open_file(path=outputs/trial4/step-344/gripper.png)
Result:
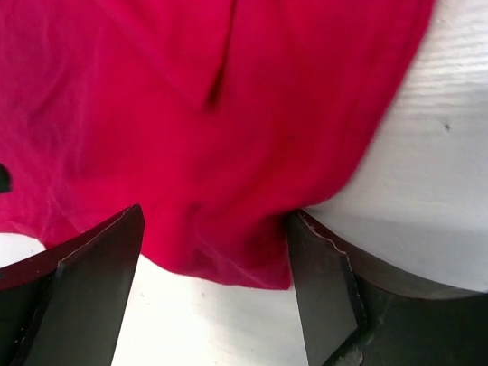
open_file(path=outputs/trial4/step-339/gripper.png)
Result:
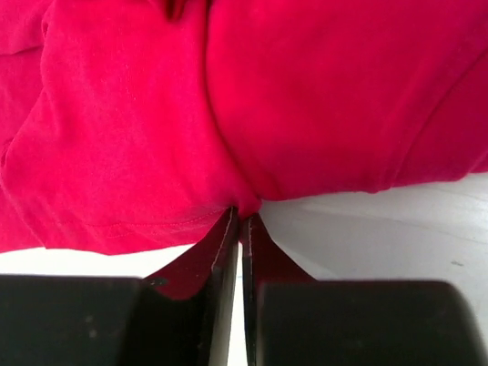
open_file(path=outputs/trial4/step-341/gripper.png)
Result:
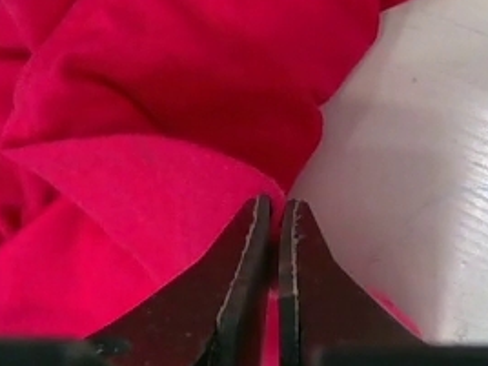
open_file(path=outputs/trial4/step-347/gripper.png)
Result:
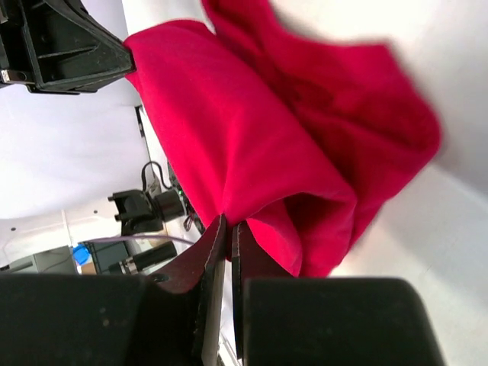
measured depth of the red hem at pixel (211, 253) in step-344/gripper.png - 16.3 centimeters.
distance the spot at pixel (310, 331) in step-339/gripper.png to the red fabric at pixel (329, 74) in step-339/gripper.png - 8.4 centimeters.
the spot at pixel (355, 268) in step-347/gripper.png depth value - 22.6 centimeters.
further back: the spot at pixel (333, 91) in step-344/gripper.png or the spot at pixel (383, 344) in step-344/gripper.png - The spot at pixel (333, 91) in step-344/gripper.png.
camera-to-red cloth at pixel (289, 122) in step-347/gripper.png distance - 16.8 centimeters.
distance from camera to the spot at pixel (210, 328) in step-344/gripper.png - 18.9 centimeters.
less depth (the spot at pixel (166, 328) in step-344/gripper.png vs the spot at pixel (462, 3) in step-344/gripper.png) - The spot at pixel (462, 3) in step-344/gripper.png.
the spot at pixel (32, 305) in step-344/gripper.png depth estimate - 6.7 centimeters.
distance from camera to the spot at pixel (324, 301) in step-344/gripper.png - 9.9 centimeters.
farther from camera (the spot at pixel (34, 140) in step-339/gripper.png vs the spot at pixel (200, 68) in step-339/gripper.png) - The spot at pixel (34, 140) in step-339/gripper.png.
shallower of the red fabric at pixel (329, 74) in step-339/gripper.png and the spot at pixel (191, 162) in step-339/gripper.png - The red fabric at pixel (329, 74) in step-339/gripper.png.
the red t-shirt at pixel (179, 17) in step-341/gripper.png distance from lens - 22.3 centimeters.
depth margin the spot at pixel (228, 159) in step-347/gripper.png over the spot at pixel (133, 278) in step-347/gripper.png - 12.9 centimeters.
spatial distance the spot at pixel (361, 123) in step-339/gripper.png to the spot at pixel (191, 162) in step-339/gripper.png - 6.1 centimeters.
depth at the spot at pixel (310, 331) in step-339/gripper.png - 3.0 centimeters.
